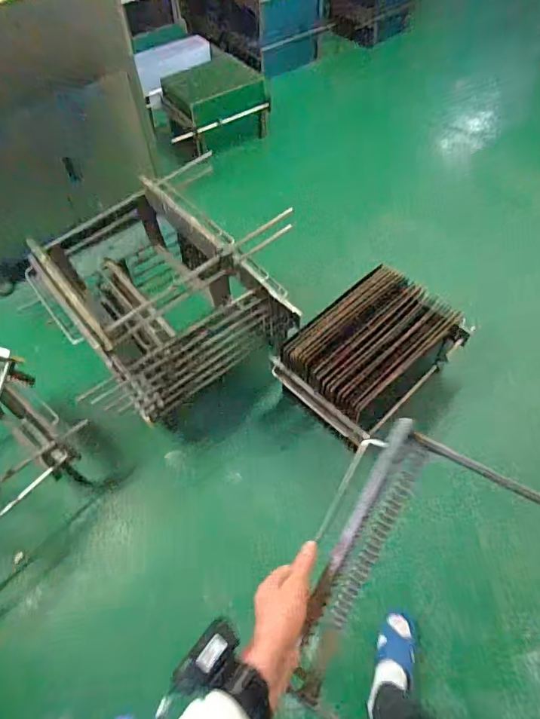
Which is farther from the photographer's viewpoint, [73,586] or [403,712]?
[73,586]

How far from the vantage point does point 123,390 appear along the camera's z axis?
1340mm

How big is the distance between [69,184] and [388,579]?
6.430 ft

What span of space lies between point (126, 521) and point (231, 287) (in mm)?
827

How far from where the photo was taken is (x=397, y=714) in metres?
1.097

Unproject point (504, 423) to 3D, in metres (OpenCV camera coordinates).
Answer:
(0.762, 0.210, 1.467)

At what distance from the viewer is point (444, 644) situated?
1181 millimetres

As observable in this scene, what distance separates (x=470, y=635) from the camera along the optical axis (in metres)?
1.231

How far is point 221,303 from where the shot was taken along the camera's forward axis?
1330 mm

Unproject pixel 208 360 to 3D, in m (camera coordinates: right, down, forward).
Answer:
(-0.192, 0.004, 1.407)

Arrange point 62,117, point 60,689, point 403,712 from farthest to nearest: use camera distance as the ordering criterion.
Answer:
point 62,117, point 60,689, point 403,712

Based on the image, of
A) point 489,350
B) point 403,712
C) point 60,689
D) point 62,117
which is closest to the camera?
point 403,712

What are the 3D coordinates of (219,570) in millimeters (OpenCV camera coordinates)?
(-161, 668, 1422)

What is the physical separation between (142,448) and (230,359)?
41.7 centimetres

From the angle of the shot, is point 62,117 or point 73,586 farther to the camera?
point 62,117

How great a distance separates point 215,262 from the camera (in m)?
1.183

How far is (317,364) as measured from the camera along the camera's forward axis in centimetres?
142.5

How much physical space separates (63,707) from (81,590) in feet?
0.992

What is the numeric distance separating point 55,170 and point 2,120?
0.826 feet

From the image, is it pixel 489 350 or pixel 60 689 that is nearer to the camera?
pixel 60 689

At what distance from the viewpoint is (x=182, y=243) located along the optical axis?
4.890 ft

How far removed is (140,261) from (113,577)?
3.312ft

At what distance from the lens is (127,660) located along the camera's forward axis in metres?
1.360
